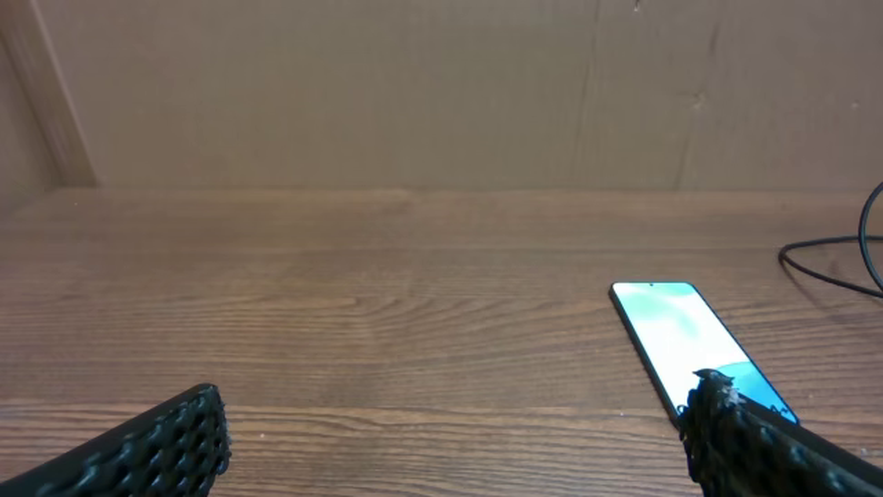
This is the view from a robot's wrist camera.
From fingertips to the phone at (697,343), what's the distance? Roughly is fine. 12 inches
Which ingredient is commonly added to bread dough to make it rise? Yeast
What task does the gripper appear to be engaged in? The gripper appears to be approaching the flat device on the wooden surface, possibly to pick it up.
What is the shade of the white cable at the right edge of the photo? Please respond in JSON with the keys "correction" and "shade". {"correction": "The cable at the right edge is not white.", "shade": "black"}
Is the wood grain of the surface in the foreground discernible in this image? Yes, the grain of the wooden surface is clearly discernible.
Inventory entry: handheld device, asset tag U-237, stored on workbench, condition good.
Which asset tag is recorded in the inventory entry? U-237
